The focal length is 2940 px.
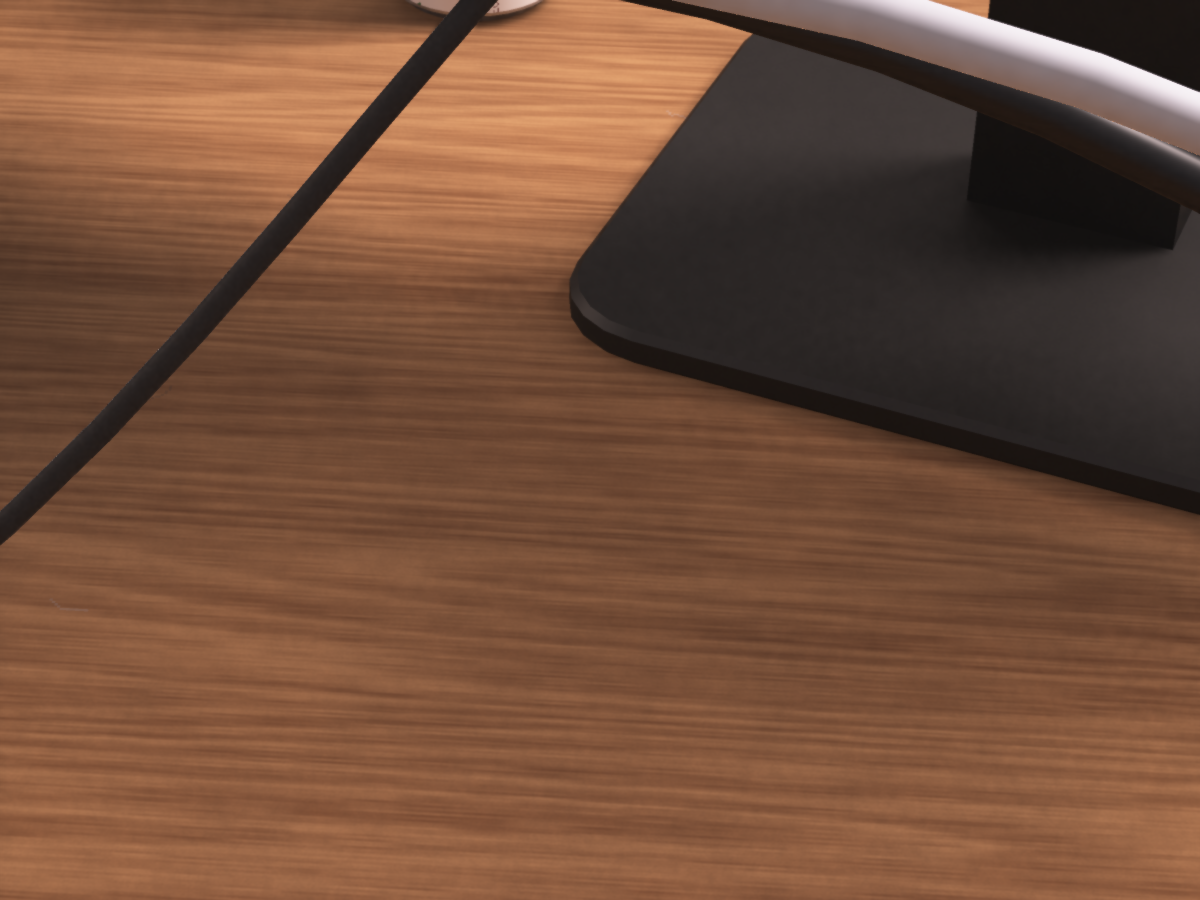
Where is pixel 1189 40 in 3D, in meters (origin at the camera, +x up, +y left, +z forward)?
(0.099, -0.143, 0.714)

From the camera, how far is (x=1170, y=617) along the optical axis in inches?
25.82

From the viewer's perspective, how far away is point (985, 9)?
2.833 ft

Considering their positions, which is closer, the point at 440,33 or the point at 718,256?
the point at 440,33

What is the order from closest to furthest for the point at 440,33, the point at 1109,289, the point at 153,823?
the point at 440,33, the point at 153,823, the point at 1109,289

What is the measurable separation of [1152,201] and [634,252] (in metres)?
0.132

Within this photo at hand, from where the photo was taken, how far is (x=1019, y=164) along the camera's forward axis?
754mm

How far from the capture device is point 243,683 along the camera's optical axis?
63.4 centimetres

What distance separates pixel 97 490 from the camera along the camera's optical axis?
684 millimetres

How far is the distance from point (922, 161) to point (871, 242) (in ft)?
0.136

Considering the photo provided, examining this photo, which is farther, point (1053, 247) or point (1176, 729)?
point (1053, 247)

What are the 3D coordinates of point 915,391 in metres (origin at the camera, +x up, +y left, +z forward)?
(0.014, -0.075, 0.702)

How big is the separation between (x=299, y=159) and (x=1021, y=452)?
222mm

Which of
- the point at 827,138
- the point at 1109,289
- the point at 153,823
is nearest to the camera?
the point at 153,823

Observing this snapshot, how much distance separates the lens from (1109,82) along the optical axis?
1.109 feet

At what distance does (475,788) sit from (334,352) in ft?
0.509

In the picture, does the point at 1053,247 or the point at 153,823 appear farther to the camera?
the point at 1053,247

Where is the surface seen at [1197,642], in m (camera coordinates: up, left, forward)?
(-0.043, -0.132, 0.650)

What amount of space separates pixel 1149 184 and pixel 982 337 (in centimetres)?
29.7

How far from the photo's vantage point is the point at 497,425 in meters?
0.705

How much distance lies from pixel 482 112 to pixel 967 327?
16.6 cm

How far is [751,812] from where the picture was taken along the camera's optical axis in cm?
60.6

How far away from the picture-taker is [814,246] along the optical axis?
29.49 inches
